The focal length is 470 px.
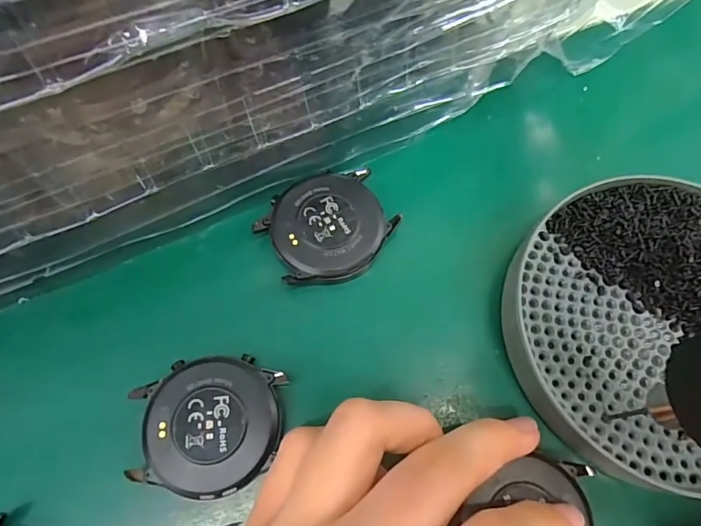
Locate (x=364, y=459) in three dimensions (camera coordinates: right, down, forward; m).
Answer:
(0.004, 0.053, 0.127)

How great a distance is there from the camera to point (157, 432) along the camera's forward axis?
0.505 feet

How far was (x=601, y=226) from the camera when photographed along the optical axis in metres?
0.184

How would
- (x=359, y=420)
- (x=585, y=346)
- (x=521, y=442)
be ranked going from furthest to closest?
(x=585, y=346) > (x=521, y=442) > (x=359, y=420)

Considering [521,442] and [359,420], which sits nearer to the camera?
[359,420]

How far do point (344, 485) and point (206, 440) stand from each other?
55 mm

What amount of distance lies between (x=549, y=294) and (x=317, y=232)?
0.302 ft

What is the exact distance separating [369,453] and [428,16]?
0.152 m

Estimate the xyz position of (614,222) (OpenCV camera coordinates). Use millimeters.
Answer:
(103, -16, 184)

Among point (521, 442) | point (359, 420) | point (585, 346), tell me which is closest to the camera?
point (359, 420)

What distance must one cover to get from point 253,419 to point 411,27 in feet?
0.493

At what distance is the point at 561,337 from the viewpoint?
0.174 m

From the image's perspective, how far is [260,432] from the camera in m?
0.155

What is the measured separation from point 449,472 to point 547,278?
0.090 metres

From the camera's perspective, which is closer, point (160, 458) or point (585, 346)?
point (160, 458)

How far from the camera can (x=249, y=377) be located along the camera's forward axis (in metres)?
0.162

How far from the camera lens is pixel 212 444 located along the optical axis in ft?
0.502

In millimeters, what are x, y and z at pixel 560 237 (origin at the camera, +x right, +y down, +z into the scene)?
(83, -10, 187)

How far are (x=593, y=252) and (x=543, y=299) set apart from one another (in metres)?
0.029

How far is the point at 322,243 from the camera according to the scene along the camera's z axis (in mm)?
180

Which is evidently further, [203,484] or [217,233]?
[217,233]

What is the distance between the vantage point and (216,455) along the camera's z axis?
0.496 ft

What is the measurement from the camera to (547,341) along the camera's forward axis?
6.81 inches
